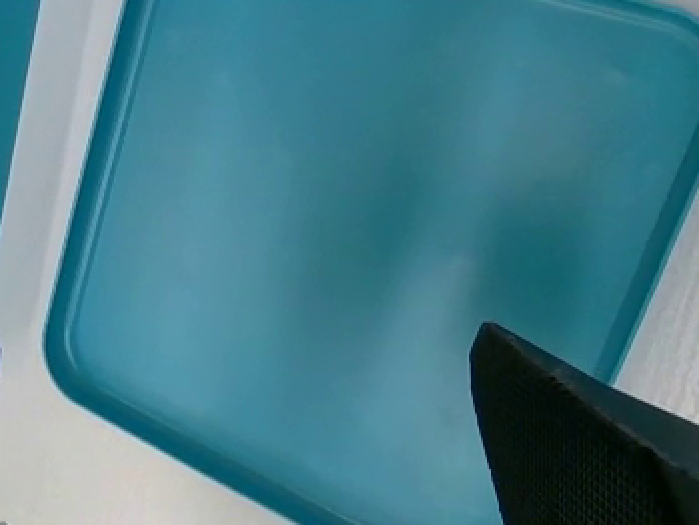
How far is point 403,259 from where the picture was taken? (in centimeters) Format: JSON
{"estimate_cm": 25.3}
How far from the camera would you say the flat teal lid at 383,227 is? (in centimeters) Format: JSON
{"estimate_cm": 25.3}
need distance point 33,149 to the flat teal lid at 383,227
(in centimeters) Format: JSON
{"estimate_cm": 14.0}
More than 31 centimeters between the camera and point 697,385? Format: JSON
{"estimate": false}
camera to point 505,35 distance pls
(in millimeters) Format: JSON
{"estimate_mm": 236}
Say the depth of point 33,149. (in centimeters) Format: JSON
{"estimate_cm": 28.8}
